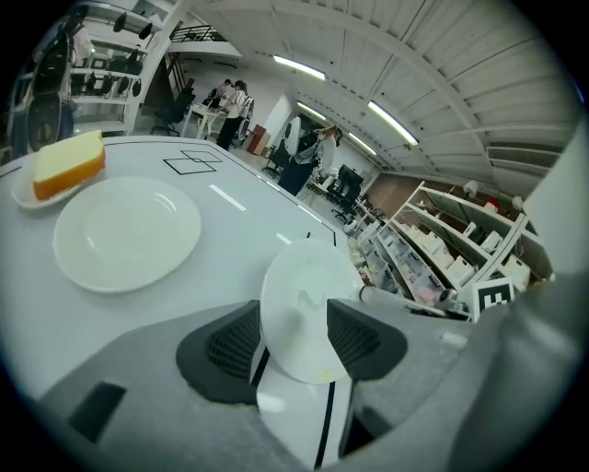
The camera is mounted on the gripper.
Distance of the surface at (296,328) relative to the surface at (399,205)?
A. 21.7ft
B. 15.5ft
B. 15.5ft
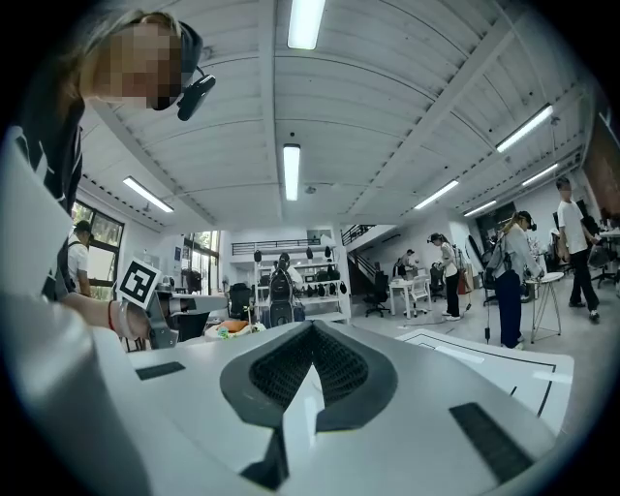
Distance of the surface at (348,193) relative to the surface at (322,219)?
A. 2.1ft
B. 1.2ft
C. 3.9ft
C. 3.9ft
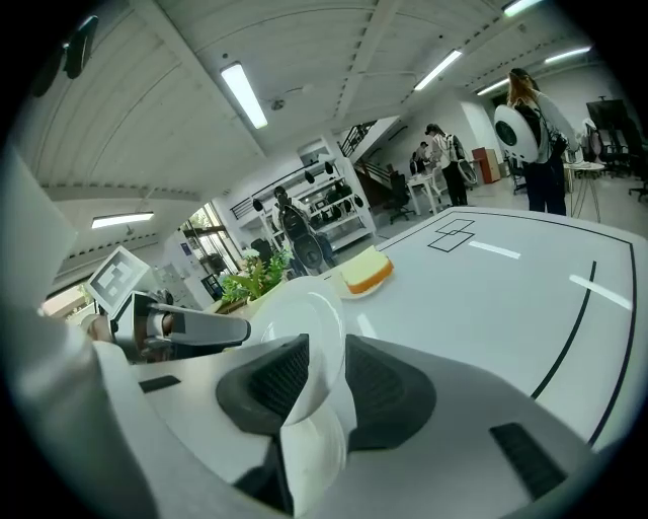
Distance of the surface at (431,246) relative to the surface at (467,284)?
A. 0.3ft
B. 0.5ft
B. 0.5ft
